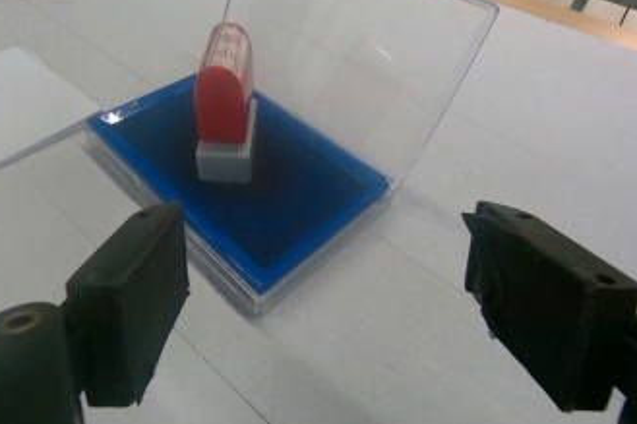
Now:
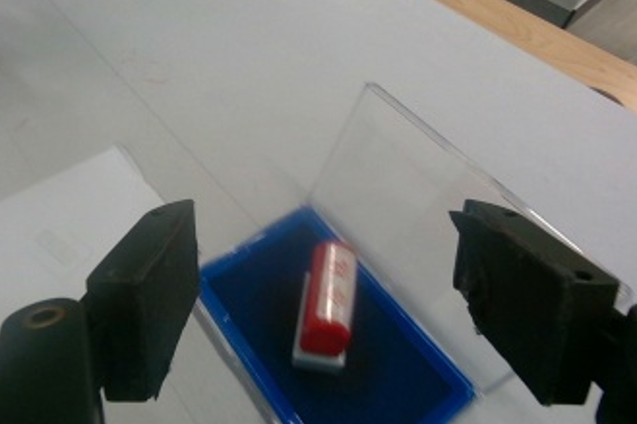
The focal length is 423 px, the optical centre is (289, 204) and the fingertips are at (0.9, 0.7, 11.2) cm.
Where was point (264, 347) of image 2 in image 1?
[169, 169]
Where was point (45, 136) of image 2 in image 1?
out of view
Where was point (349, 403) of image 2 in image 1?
[260, 203]
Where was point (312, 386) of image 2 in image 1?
[221, 194]
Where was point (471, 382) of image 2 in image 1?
[384, 177]
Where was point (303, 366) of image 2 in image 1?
[210, 180]
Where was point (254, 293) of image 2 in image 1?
[158, 131]
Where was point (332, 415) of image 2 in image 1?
[242, 214]
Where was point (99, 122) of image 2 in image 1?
[0, 30]
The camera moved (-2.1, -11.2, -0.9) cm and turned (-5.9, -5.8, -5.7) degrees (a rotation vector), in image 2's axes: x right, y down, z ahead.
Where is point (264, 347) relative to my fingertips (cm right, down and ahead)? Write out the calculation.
In image 1: (169, 169)
Lens distortion: small
Corrected for the turn = (169, 169) rotated by (5.9, 5.8, 5.7) degrees = (219, 116)
Disparity in y = 116 - 347 = -231 px
Pixels from centre = 116 - 204 = -88 px
Depth = (focal length * move down - pixels from centre * move ahead) / disparity = (423 * (-11.2) - (-88) * (-0.9)) / (-231) = (-4737.6 - 79.2) / (-231) = -4816.8 / (-231) = 20.9 cm
Right of the camera = (x - centre x) * depth / focal length = (264 - 289) * 20.9 / 423 = -1.2 cm
Down from the camera = (y - centre y) * depth / focal length = (347 - 204) * 20.9 / 423 = 7.1 cm
From the fingertips = (right, down, depth) - fingertips = (-1.2, 7.1, 20.9) - (0.9, 0.7, 11.2) = (-2.1, 6.4, 9.7) cm
Between the fingers? no
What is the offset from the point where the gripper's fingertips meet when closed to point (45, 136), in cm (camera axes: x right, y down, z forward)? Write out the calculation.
In image 1: out of view, so can't triangulate
Depth ≈ 29.9 cm
Right of the camera ≈ -17.4 cm
Down from the camera ≈ -4.9 cm
From the fingertips = (right, down, depth) - fingertips = (-17.4, -4.9, 29.9) - (0.9, 0.7, 11.2) = (-18.3, -5.6, 18.7) cm
Between the fingers? no
